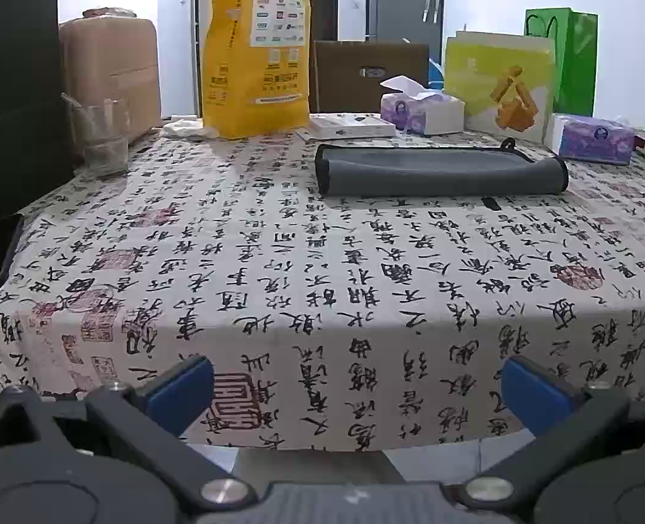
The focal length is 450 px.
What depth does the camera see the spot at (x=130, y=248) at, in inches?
The camera is 14.4 inches from the spot at (x=130, y=248).

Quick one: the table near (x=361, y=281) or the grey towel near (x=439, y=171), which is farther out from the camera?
The grey towel is deeper.

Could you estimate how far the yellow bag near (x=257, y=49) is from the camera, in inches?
Around 26.4 inches.

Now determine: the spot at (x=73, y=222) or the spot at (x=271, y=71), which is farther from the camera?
The more distant is the spot at (x=271, y=71).

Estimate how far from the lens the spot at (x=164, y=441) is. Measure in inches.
Somewhere near 2.9 inches.

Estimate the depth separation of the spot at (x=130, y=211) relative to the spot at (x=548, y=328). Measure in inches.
About 7.2 inches.

